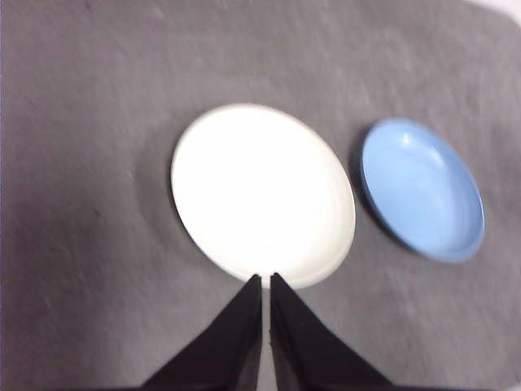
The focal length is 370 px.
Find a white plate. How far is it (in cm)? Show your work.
Location: (261, 189)
Edges: (191, 124), (335, 269)
Span in the image = √((335 - 191)² + (269 - 124)²) = 204 px
Real span ≈ 20.3 cm
Depth = focal length × real span / span in the image = 370 × 20.3 / 204 = 36.8 cm
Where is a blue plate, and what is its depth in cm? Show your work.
Location: (420, 187)
Edges: (368, 135), (479, 246)
Span in the image = √((479 - 368)² + (246 - 135)²) = 157 px
Real span ≈ 19.9 cm
Depth = focal length × real span / span in the image = 370 × 19.9 / 157 = 46.9 cm
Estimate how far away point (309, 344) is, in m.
0.079
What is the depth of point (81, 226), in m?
0.304
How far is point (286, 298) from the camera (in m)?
0.101
